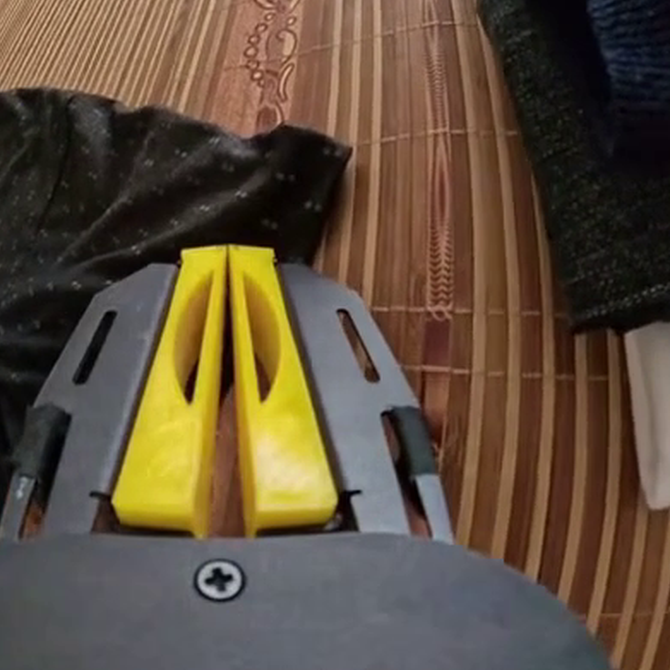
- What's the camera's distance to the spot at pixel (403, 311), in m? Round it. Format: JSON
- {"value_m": 0.19}
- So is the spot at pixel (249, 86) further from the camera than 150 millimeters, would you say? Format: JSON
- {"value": true}
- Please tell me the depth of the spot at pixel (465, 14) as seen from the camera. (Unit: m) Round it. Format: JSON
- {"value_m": 0.21}
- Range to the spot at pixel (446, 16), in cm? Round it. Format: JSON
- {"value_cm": 22}
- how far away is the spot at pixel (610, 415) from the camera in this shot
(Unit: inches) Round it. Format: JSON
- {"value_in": 6}
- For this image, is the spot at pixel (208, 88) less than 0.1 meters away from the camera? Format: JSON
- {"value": false}
